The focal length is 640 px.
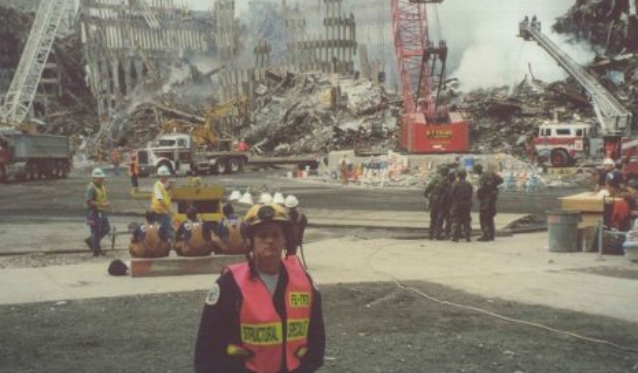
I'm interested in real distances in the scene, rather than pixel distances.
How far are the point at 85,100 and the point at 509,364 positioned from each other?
7090 cm

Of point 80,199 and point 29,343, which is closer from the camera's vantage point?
point 29,343

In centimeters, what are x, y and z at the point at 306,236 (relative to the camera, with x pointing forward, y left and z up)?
(1512, 29, -119)

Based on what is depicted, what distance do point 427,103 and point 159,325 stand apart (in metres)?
38.5

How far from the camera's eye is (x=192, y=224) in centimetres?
1044

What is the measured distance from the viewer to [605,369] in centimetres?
578

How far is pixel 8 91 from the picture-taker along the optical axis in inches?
2467

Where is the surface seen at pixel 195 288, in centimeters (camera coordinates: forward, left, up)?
(923, 180, -149)

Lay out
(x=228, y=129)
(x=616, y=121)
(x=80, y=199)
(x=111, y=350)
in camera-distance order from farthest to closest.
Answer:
(x=228, y=129), (x=616, y=121), (x=80, y=199), (x=111, y=350)

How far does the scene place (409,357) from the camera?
6.16 meters

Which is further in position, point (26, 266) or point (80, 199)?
point (80, 199)

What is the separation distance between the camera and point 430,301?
338 inches

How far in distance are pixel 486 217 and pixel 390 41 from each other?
57440 millimetres

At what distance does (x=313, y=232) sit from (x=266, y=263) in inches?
514

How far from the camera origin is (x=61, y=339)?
6742 millimetres

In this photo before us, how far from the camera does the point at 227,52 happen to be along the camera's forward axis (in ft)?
213

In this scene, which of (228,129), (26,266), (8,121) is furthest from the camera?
(228,129)

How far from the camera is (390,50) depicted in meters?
70.6

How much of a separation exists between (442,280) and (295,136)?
43287 millimetres

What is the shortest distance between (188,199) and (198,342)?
8469 millimetres

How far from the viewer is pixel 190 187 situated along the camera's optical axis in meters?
11.1

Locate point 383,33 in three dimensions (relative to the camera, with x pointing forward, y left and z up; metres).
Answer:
(65.37, -6.56, 15.57)

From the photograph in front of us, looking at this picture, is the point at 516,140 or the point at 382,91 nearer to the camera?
the point at 516,140
